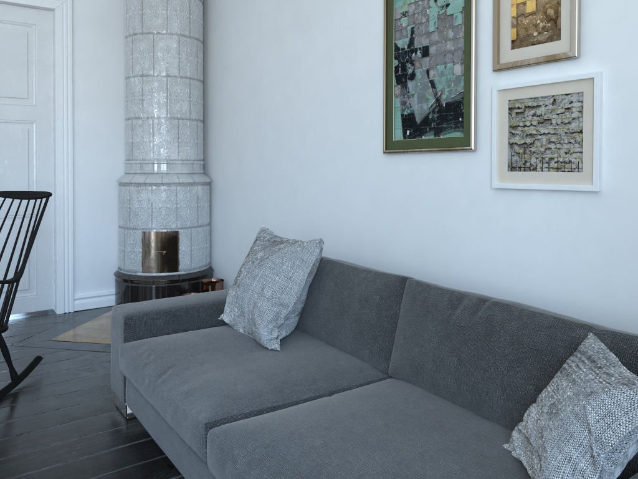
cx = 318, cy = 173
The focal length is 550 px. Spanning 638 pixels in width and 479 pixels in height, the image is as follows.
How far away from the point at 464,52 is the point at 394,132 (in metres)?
0.54

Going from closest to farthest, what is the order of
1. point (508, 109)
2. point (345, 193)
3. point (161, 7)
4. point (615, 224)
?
point (615, 224), point (508, 109), point (345, 193), point (161, 7)

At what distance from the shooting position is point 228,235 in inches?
166

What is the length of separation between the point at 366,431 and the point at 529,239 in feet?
3.18

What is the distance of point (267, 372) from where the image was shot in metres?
2.03

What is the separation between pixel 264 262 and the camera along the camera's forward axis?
98.2 inches

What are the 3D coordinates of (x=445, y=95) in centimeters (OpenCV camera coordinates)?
(56, -35, 241)

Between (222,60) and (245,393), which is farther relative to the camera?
(222,60)

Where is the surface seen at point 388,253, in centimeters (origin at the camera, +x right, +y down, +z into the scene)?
(35, 39, 273)

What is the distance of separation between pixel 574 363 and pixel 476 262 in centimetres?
92

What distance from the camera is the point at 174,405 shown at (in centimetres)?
188

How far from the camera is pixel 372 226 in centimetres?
282

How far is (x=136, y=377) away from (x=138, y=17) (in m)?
2.82

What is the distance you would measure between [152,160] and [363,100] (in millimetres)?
1940

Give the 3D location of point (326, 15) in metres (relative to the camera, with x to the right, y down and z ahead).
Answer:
(0.04, -0.91, 3.14)

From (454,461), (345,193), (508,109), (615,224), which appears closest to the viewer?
(454,461)

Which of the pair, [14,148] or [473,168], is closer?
[473,168]

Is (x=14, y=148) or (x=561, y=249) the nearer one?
(x=561, y=249)

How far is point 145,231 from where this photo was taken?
405 centimetres

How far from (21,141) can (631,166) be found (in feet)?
13.3

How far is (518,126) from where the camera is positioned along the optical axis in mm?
2115

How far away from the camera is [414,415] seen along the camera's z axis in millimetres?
1693

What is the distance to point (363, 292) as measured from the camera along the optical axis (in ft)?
7.44
